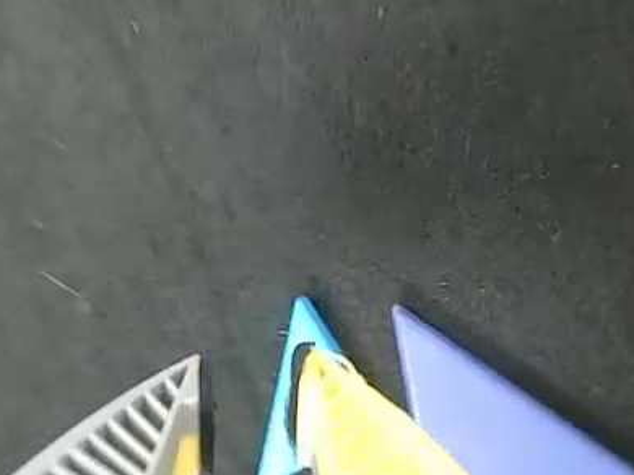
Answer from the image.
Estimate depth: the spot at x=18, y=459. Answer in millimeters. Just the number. 194
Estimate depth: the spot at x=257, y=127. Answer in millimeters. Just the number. 175
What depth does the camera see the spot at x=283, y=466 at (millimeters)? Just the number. 179
